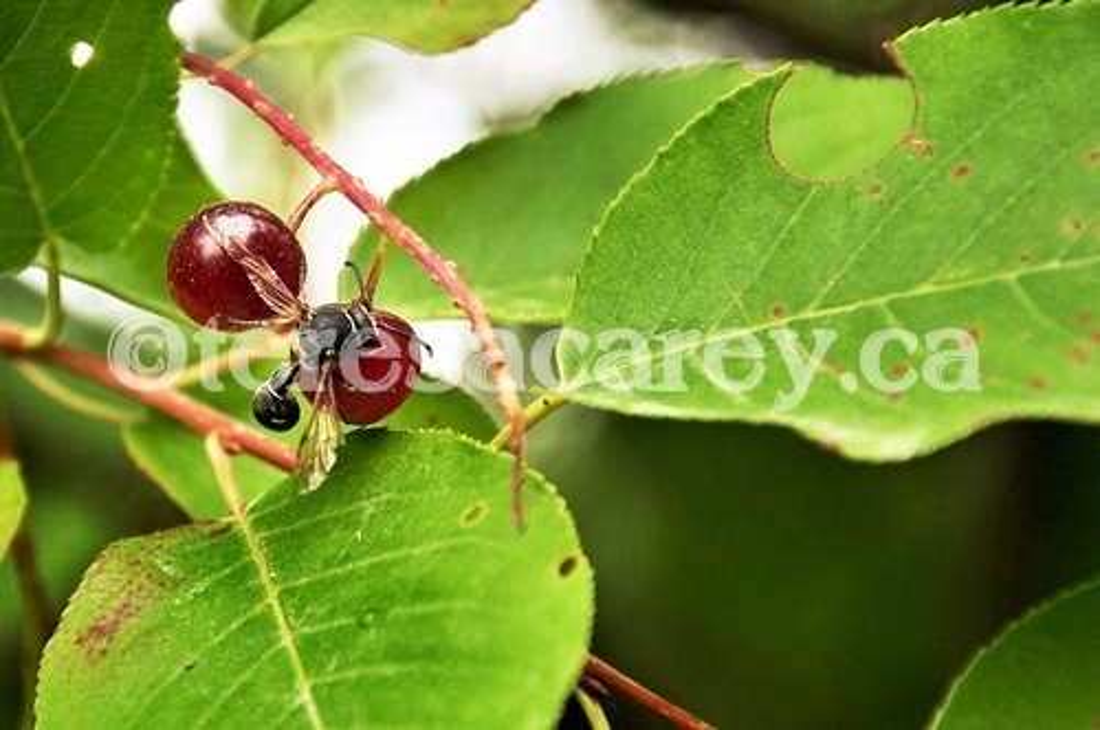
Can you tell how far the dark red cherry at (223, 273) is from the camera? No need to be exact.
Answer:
12 centimetres
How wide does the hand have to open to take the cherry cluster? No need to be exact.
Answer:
1 centimetre
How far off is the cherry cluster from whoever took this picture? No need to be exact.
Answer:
11 centimetres
